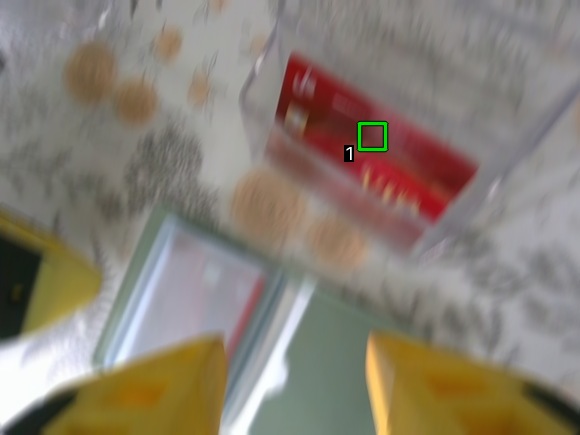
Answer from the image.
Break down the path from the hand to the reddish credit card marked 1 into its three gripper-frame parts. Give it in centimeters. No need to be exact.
3 cm to the right, 4 cm up and 7 cm forward
